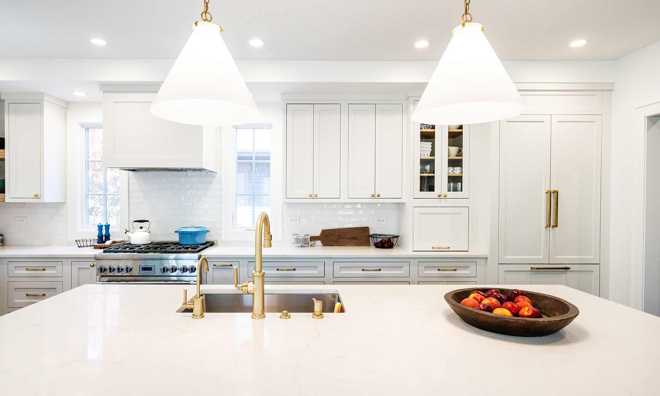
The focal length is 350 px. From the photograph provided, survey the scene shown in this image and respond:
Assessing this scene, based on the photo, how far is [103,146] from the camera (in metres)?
3.22

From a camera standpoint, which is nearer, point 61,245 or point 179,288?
point 179,288

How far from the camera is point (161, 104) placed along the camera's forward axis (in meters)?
1.24

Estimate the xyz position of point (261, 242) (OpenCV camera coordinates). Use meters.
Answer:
(-0.29, 0.19, 1.50)

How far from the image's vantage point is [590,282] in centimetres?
315

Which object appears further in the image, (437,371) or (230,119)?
(230,119)

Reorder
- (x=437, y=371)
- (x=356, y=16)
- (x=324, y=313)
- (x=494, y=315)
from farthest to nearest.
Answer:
(x=356, y=16), (x=324, y=313), (x=494, y=315), (x=437, y=371)

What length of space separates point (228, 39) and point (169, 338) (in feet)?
7.45

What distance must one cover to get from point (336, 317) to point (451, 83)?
99cm

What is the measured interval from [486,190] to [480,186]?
0.13 m

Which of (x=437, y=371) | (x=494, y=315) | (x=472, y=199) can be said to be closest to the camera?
(x=437, y=371)

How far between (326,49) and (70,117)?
2.89 metres

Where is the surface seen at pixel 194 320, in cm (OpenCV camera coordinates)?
(-54, 49, 141)

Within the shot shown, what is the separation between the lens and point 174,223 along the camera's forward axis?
374 centimetres

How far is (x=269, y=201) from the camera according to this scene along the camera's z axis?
12.6 ft

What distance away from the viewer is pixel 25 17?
2363 millimetres

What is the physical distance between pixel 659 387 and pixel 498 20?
7.52 ft

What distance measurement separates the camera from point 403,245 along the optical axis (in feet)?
11.8

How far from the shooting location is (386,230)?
12.6 feet

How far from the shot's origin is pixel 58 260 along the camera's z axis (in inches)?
124

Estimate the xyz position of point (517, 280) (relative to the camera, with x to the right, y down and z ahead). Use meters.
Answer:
(1.68, 0.74, 3.17)

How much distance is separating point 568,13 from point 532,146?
1122 millimetres
